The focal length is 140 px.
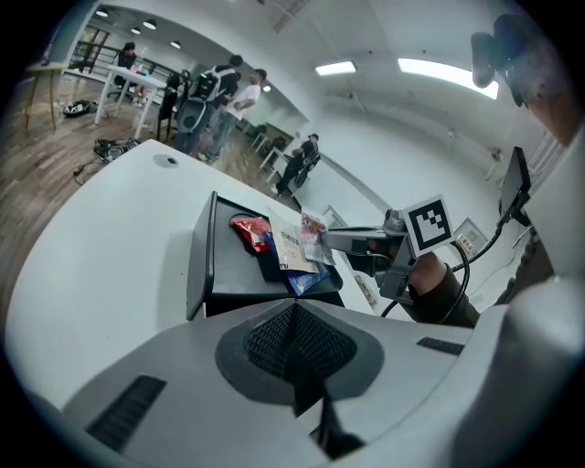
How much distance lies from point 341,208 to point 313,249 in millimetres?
2644

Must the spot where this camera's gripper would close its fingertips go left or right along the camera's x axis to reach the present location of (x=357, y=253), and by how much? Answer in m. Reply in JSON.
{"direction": "right", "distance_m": 0.088}

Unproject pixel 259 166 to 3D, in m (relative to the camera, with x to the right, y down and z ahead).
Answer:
(-0.981, -1.828, 3.621)

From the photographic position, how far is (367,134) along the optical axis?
248.0 centimetres

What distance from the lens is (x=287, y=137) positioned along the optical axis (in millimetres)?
4000

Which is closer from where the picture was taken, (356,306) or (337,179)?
(356,306)

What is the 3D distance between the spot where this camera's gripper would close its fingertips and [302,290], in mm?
55

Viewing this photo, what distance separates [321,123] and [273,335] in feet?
15.852

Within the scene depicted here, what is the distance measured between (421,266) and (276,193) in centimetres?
313.1

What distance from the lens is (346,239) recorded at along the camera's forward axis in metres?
0.203

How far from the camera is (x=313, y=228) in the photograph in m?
0.227

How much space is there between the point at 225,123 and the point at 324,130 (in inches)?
111.53

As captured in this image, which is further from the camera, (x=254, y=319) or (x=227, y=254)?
(x=227, y=254)

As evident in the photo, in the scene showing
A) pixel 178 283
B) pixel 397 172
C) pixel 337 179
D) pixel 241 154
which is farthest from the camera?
pixel 241 154

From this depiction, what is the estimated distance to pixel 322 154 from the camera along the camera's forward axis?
3242mm

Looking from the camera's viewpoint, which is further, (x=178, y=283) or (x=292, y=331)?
(x=178, y=283)

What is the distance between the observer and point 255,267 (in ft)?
0.489

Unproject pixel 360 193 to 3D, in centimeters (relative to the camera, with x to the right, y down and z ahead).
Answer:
(126.9, -73.5, 244.6)

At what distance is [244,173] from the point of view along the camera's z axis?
8.713 ft

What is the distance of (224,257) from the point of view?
12.7 centimetres

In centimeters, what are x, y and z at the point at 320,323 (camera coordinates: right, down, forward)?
(1.6, 5.5, 7.3)

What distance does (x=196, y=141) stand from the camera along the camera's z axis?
152.5 centimetres

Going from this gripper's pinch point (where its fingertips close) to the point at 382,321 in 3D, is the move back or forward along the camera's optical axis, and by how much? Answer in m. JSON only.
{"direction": "back", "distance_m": 0.049}

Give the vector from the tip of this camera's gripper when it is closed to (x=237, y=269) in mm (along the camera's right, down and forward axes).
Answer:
(-65, -16, 20)

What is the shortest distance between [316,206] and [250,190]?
273.9cm

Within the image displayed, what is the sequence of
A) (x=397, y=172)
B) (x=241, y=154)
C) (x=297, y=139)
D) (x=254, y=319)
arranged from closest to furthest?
(x=254, y=319) < (x=397, y=172) < (x=241, y=154) < (x=297, y=139)

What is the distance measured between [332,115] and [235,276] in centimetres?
481.1
